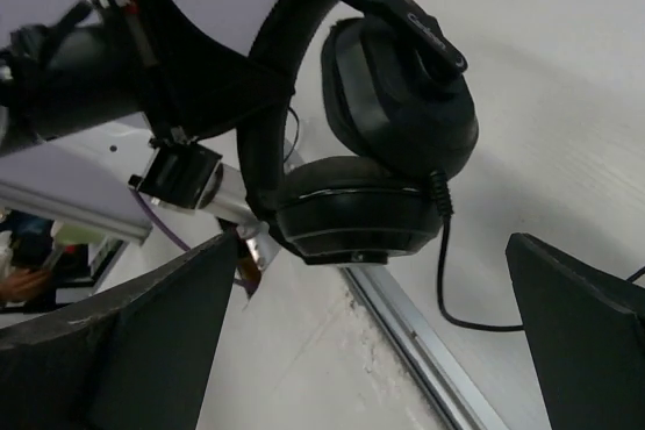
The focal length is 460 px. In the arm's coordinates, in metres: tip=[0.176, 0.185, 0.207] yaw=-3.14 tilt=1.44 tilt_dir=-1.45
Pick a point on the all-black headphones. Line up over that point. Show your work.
All-black headphones: pixel (396, 95)
Where the gripper would land: (603, 339)
Gap right in the image ≈ -0.009 m
Gap up in the image ≈ 0.083 m
Image right, in the arm's axes = (cos(yaw), sin(yaw)) = (cos(-3.14), sin(-3.14)) = (-1.000, -0.002)
Image up, in the arm's axes = (-sin(yaw), cos(yaw)) = (0.002, -1.000)
Move = gap right · image right + gap up · image up = -0.009 · (-1.000, -0.002) + 0.083 · (0.002, -1.000) = (0.009, -0.083) m
New position = tip + move = (0.176, 0.185) + (0.009, -0.083) = (0.185, 0.102) m
Length of the move = √(0.009² + (-0.083)²) = 0.083 m
Lined up before moving (within 0.02 m)? 0.083 ≥ 0.02, so no
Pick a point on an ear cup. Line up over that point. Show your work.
Ear cup: pixel (344, 212)
Where the gripper would land: (603, 339)
Gap right in the image ≈ -0.052 m
Gap up in the image ≈ 0.040 m
Image right, in the arm's axes = (cos(yaw), sin(yaw)) = (cos(-3.14), sin(-3.14)) = (-1.000, -0.002)
Image up, in the arm's axes = (-sin(yaw), cos(yaw)) = (0.002, -1.000)
Move = gap right · image right + gap up · image up = -0.052 · (-1.000, -0.002) + 0.040 · (0.002, -1.000) = (0.052, -0.040) m
New position = tip + move = (0.176, 0.185) + (0.052, -0.040) = (0.228, 0.145) m
Length of the move = √(0.052² + (-0.040)²) = 0.066 m
Lined up before moving (within 0.02 m)? 0.066 ≥ 0.02, so no
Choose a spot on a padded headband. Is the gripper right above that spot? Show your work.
Padded headband: pixel (285, 35)
Where the gripper would land: (603, 339)
Gap right in the image ≈ -0.094 m
Gap up in the image ≈ 0.179 m
Image right, in the arm's axes = (cos(yaw), sin(yaw)) = (cos(-3.14), sin(-3.14)) = (-1.000, -0.002)
Image up, in the arm's axes = (-sin(yaw), cos(yaw)) = (0.002, -1.000)
Move = gap right · image right + gap up · image up = -0.094 · (-1.000, -0.002) + 0.179 · (0.002, -1.000) = (0.094, -0.179) m
New position = tip + move = (0.176, 0.185) + (0.094, -0.179) = (0.270, 0.006) m
Length of the move = √(0.094² + (-0.179)²) = 0.202 m
Lined up (within 0.02 m)? 0.202 ≥ 0.02, so no
